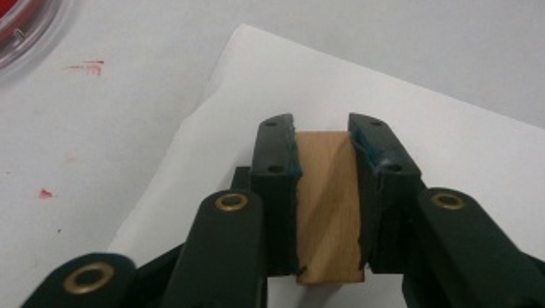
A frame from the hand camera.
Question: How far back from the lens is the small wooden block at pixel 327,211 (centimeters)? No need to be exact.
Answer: Around 9 cm

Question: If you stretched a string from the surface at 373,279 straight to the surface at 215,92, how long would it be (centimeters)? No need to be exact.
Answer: Around 7 cm

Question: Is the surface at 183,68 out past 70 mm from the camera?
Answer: Yep

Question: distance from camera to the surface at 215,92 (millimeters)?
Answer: Around 121 mm

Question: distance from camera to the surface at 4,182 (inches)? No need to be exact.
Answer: Around 4 in

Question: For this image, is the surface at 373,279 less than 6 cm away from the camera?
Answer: Nope

